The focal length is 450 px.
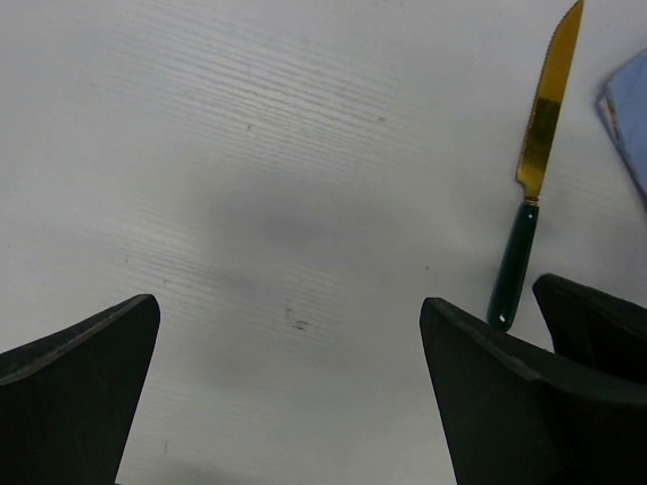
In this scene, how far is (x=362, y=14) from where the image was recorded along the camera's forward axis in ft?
0.792

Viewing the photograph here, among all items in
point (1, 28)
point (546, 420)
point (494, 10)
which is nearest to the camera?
point (546, 420)

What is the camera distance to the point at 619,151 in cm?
27.3

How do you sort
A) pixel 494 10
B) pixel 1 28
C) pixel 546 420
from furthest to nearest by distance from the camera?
pixel 494 10, pixel 1 28, pixel 546 420

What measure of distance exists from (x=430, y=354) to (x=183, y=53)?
19.6cm

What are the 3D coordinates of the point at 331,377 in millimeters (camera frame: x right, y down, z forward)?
(5, 85, 278)

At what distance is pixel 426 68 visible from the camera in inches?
9.87

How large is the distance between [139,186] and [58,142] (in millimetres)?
47

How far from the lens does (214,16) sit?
0.232 m

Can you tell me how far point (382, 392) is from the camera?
28.4 cm

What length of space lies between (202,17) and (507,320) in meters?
0.248

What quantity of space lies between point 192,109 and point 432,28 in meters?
0.138

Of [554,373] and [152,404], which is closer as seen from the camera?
[554,373]

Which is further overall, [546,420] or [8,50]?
[8,50]

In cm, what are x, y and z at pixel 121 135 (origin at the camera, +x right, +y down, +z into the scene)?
(-11.0, -5.8, 23.7)

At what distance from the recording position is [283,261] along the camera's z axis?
26.1 centimetres

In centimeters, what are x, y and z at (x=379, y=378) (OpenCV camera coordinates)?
(3.5, 8.7, 28.2)

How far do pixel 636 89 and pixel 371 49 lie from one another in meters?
0.156

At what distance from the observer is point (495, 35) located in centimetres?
25.2

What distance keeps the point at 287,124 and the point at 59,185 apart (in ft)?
0.424

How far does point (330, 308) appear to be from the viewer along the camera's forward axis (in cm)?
26.9

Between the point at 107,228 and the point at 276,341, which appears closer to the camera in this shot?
the point at 107,228

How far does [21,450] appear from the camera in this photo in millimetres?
75
